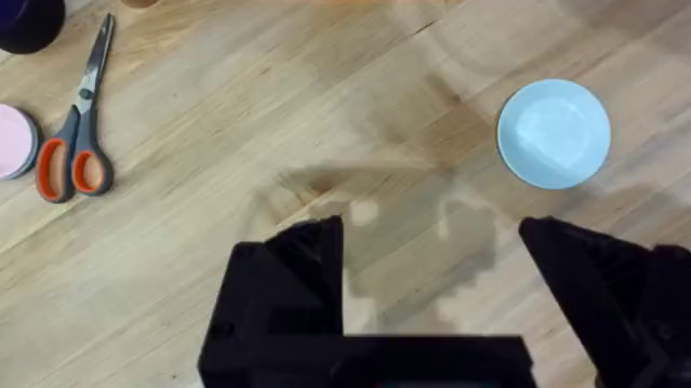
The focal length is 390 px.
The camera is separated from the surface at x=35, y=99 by 43.0 centimetres.
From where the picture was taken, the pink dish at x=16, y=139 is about 41.6 centimetres away.
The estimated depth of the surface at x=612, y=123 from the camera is 41.6 centimetres.
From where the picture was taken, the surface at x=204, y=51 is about 42.9 centimetres away.
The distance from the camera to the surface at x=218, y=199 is 42.1 centimetres.
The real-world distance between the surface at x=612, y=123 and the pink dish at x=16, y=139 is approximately 63.0 centimetres.
